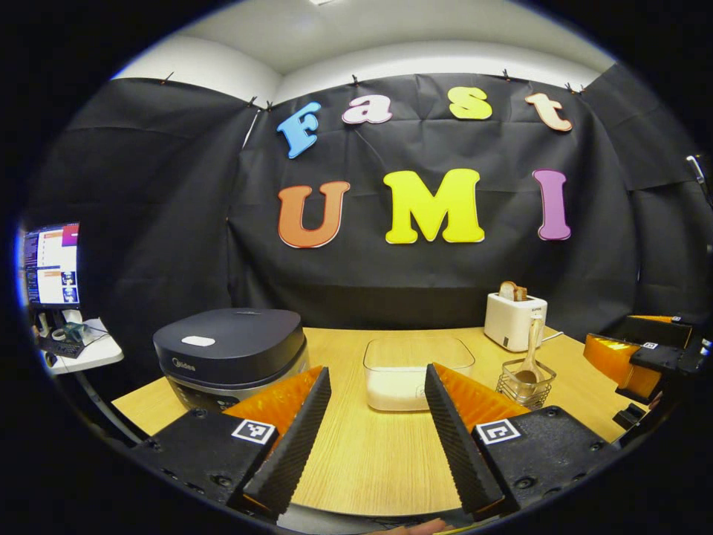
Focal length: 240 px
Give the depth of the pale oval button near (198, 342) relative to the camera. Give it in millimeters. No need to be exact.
214 millimeters
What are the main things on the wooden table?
Rice cooker, clear container, toaster, wire basket with utensil
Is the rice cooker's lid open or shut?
Shut
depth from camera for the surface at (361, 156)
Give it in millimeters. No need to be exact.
801 millimeters
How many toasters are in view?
There is one toaster.
